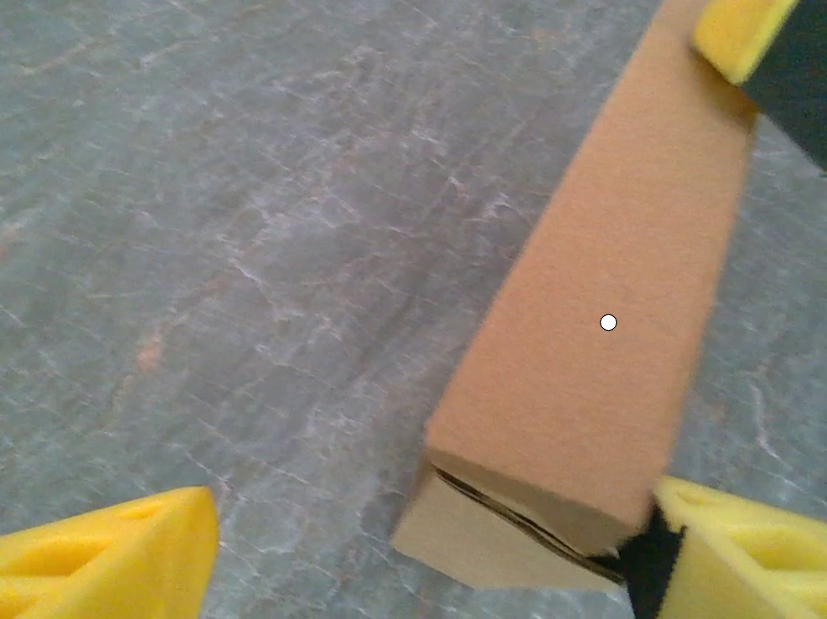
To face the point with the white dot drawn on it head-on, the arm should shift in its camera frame up.
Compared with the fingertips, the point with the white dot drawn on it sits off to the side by 4 cm right.
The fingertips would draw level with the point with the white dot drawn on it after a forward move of 2 cm.
